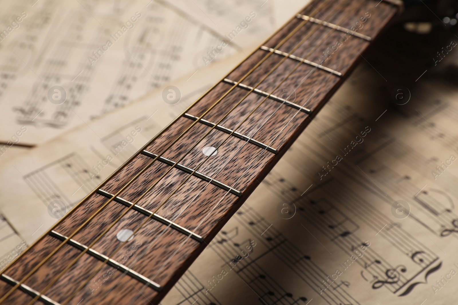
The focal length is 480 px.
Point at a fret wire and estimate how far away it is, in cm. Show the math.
Location: (110, 261)
Edge pixels: (50, 231), (161, 288)
Span in pixels = √((161 - 50)² + (288 - 231)²) = 125 px
True span ≈ 4.9 cm
Depth = focal length · true span / span in pixels = 480 · 4.9 / 125 = 18.8 cm
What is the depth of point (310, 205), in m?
0.274
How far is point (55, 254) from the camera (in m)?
0.191
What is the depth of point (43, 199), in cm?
27.5
